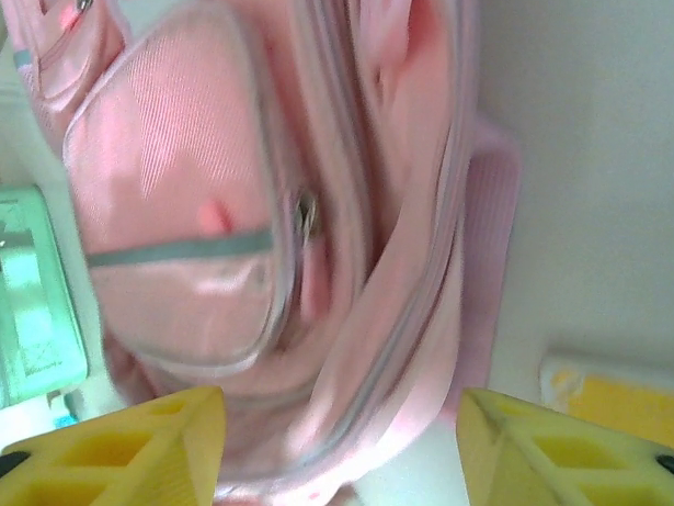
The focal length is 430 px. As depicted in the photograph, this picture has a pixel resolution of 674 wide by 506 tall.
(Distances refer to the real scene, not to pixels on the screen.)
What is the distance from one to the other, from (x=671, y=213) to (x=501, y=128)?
58mm

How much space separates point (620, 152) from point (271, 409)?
154 millimetres

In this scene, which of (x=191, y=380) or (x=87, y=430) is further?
(x=191, y=380)

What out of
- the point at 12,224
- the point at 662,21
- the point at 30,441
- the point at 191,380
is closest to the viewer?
the point at 30,441

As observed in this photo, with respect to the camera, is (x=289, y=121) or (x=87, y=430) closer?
(x=87, y=430)

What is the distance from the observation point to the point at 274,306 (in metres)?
0.156

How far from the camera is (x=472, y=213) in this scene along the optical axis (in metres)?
0.164

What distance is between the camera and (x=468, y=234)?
0.548ft

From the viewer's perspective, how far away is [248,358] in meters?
0.170

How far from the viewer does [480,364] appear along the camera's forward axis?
0.174 m

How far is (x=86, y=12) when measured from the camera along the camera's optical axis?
0.762ft

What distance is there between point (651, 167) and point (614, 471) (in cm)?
10.1

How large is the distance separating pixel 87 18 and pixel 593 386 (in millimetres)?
295

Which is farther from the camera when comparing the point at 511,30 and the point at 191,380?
the point at 191,380

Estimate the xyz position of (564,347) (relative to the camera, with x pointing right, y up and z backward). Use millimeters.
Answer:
(81, -33, -152)

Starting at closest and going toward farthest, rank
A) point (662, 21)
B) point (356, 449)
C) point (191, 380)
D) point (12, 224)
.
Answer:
point (662, 21), point (356, 449), point (191, 380), point (12, 224)

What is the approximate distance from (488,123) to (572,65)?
0.101 feet

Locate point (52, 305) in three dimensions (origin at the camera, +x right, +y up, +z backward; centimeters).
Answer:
(-32.5, -6.0, -48.4)

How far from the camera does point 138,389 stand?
237mm

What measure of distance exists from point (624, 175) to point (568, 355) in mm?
64

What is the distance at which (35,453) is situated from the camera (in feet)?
0.209

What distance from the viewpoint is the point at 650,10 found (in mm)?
119

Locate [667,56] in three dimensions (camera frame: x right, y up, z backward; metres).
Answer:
(0.092, 0.054, -0.119)
